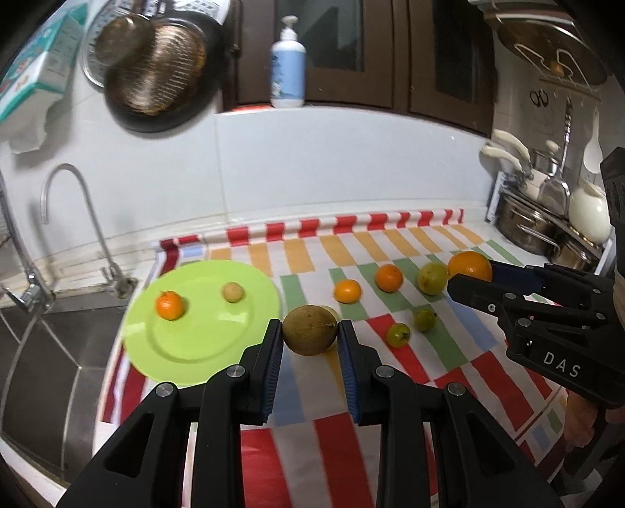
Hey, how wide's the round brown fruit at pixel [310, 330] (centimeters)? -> ~2.6 cm
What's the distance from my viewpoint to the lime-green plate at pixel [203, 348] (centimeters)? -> ~25.1 cm
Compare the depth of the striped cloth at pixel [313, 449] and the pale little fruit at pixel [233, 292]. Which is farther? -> the pale little fruit
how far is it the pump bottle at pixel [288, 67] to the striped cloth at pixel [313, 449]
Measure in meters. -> ~0.519 m
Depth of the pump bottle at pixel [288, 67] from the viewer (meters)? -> ~0.303 m
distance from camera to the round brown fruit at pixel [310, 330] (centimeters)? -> ~10.4 cm
